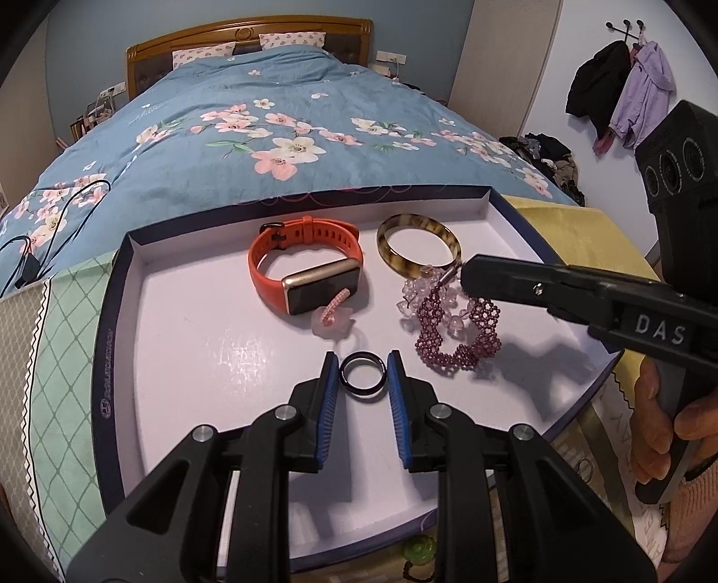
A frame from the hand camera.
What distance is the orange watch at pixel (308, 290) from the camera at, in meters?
roughly 0.134 m
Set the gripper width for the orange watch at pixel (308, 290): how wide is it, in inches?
roughly 2.5 in
